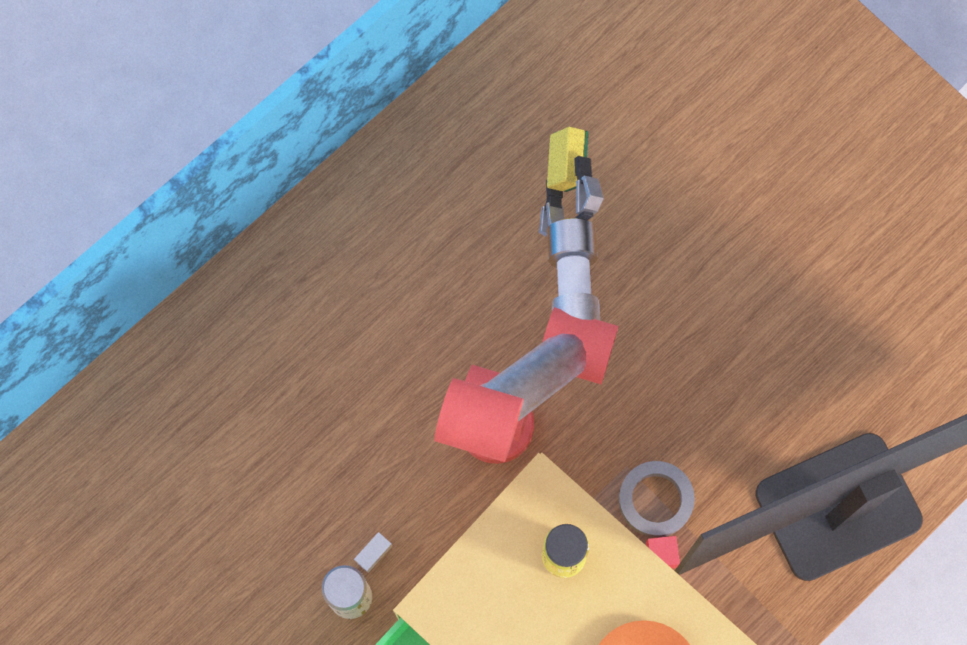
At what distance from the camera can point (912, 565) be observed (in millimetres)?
3403

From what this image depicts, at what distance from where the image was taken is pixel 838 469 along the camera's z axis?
274.9cm

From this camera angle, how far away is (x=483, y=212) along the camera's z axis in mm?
2876

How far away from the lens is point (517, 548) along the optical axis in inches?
97.90

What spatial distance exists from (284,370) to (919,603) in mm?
1358

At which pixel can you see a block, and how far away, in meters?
(373, 552), 2.705 meters

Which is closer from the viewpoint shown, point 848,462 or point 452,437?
point 452,437

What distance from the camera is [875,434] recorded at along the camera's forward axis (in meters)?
2.764

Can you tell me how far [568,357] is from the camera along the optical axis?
8.267 ft

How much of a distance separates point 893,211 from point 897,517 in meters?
0.500

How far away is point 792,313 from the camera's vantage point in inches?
111.26

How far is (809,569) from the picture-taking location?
270.9cm

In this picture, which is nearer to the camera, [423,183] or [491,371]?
[491,371]

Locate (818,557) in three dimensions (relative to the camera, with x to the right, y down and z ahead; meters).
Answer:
(0.510, 0.357, 2.714)

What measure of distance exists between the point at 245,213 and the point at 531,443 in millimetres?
580

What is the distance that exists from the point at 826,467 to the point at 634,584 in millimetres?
447

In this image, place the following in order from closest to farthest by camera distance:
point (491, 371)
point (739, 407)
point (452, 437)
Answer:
point (452, 437) < point (491, 371) < point (739, 407)

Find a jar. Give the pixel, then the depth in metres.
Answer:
(565, 550), 2.372 metres

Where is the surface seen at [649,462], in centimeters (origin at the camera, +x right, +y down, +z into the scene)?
(25.5, 21.5, 273.8)
